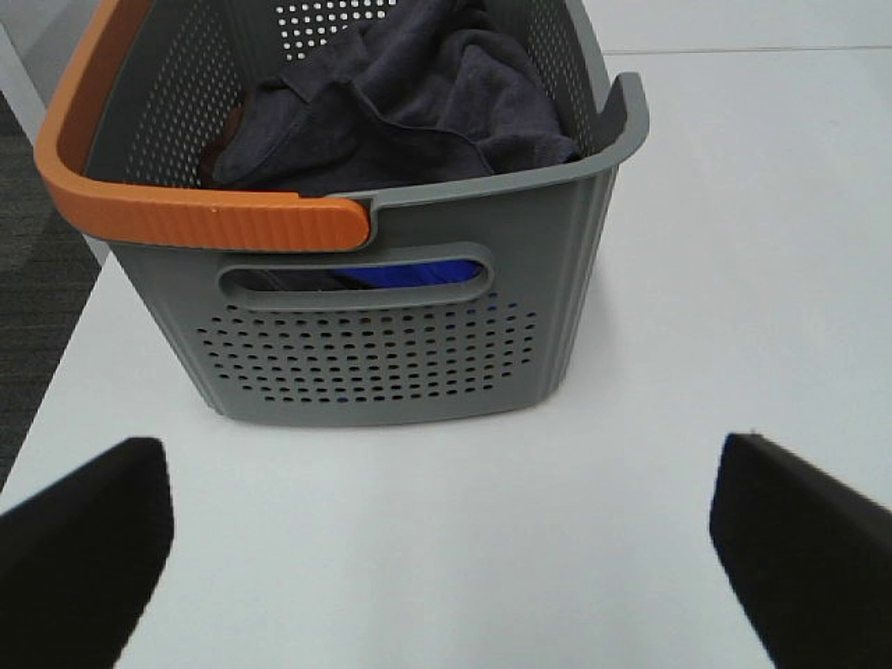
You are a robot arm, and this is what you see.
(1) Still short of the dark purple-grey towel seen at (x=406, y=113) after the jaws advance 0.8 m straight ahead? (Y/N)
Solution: N
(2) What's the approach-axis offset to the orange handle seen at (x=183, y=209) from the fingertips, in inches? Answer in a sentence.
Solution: The approach-axis offset between the TCP and the orange handle seen at (x=183, y=209) is 6.3 in.
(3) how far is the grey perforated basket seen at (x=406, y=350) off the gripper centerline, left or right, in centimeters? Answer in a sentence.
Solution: The lateral offset of the grey perforated basket seen at (x=406, y=350) from the gripper fingertips is 1.6 cm left.
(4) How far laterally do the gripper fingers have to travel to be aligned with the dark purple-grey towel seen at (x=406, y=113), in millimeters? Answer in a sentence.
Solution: The left/right gap between the gripper fingers and the dark purple-grey towel seen at (x=406, y=113) measures 21 mm left.
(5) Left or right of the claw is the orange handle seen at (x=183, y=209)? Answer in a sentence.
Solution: Relative to the gripper, the orange handle seen at (x=183, y=209) is on the left.
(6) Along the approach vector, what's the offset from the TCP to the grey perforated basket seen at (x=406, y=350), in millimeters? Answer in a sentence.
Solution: Along where the gripper points, the separation between its tips and the grey perforated basket seen at (x=406, y=350) is 220 mm.
